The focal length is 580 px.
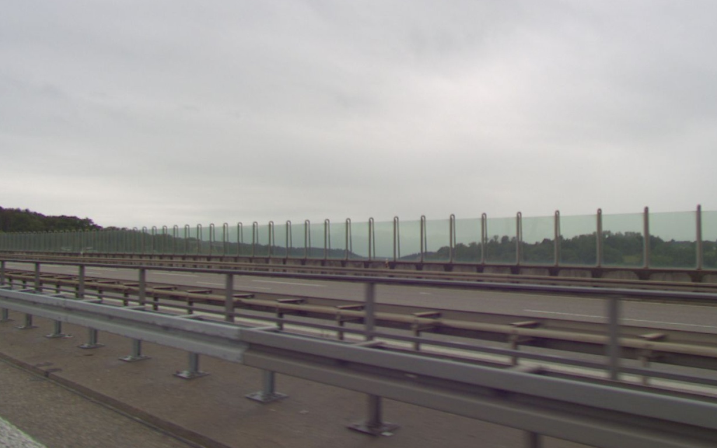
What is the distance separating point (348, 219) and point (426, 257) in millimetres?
6544

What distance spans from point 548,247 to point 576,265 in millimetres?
1641

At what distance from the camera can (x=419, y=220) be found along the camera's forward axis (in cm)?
3170

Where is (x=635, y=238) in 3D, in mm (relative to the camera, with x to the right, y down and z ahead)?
(11561, 578, 23595)

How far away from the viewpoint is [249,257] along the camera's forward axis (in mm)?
43394

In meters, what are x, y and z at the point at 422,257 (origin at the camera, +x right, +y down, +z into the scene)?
(3.55, 1.79, 31.75)

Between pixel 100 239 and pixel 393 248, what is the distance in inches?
1654

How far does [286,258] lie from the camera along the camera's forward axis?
132 feet

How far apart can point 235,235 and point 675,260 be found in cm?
3117

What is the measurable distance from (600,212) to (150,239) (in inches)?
1660

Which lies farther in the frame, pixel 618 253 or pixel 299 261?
pixel 299 261

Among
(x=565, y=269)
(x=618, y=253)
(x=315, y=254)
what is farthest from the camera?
(x=315, y=254)

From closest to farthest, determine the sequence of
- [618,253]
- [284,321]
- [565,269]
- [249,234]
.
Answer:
1. [284,321]
2. [618,253]
3. [565,269]
4. [249,234]

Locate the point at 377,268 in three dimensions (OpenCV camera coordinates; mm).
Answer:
(1110, 2488, 33720)

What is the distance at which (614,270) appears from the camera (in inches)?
942

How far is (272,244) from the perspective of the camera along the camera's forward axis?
4193 cm

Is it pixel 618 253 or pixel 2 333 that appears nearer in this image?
pixel 2 333

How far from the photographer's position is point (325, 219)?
37695mm

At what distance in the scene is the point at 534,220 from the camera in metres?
26.9

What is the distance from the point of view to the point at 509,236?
27926 mm

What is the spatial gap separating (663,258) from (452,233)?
10.7 metres

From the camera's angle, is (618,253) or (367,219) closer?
(618,253)

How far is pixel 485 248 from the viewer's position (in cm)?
2872
